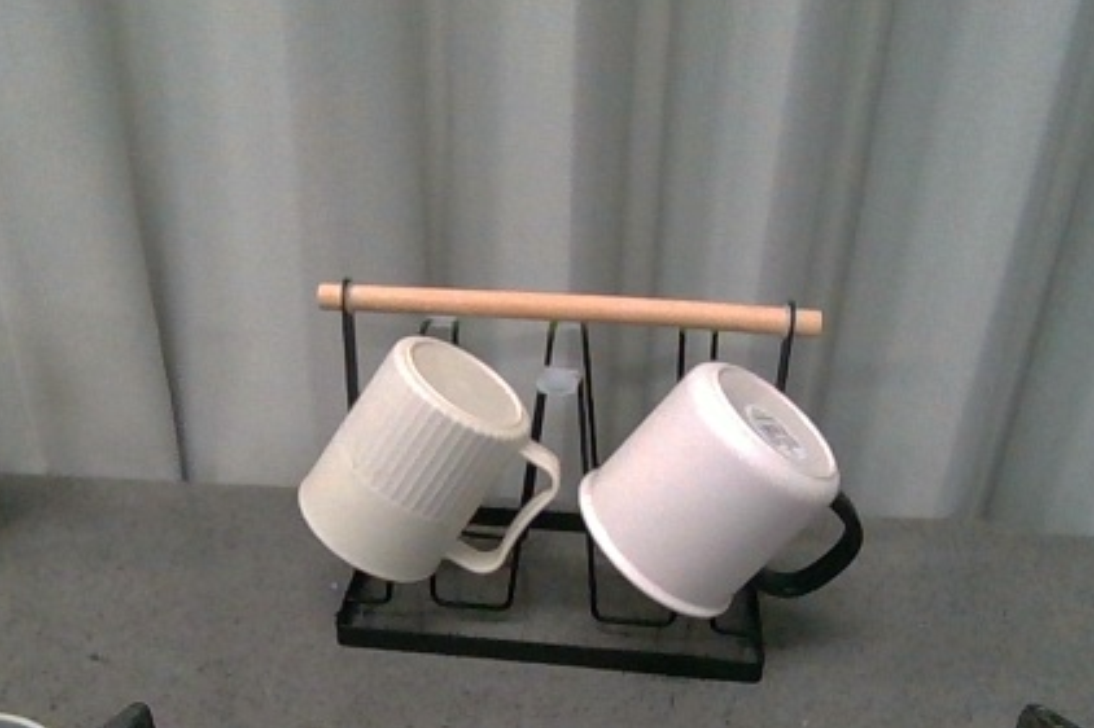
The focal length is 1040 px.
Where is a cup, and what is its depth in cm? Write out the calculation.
Position in the image: (434, 428)
Edges: (371, 574), (502, 378)
Apparent span = √((502 - 371)² + (574 - 378)²) = 236 px
Real span ≈ 11.6 cm
Distance from the camera = focal length · real span / apparent span = 1040 · 11.6 / 236 = 51.1 cm
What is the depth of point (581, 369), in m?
0.556
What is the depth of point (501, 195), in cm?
60.7
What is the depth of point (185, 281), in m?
0.649
